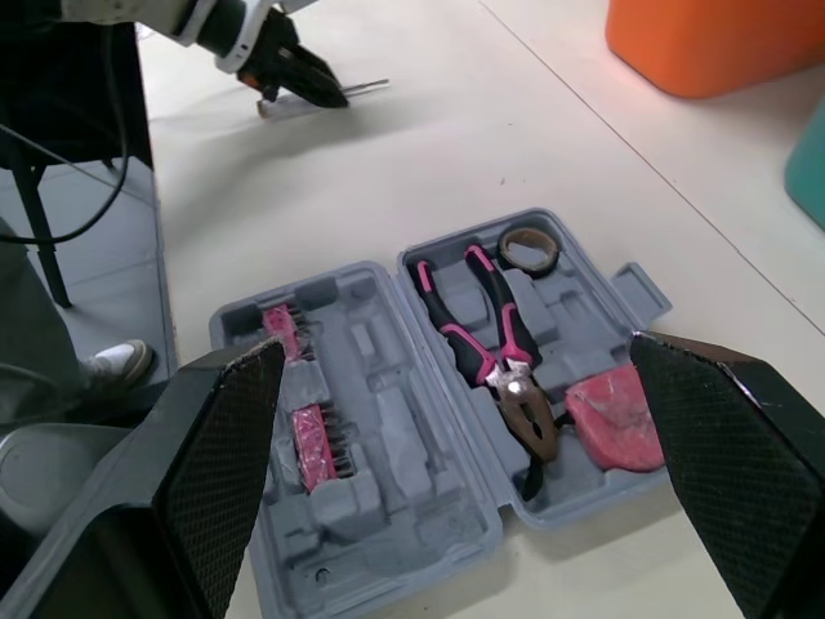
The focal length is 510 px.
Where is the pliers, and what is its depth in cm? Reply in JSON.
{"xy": [522, 400], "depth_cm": 28.6}
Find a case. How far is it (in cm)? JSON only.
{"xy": [379, 534], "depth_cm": 25.6}
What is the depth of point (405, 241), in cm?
38.5
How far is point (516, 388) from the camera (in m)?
0.290
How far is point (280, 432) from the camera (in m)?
0.289
